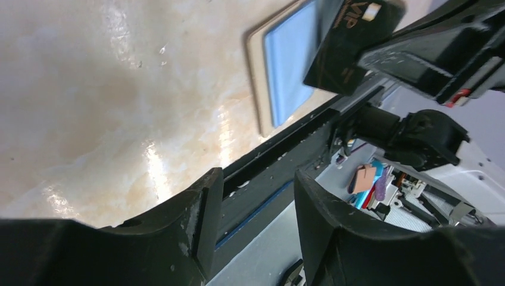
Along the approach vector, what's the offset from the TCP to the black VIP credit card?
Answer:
roughly 0.126 m
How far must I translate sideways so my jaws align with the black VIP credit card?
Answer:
0.088 m to the right
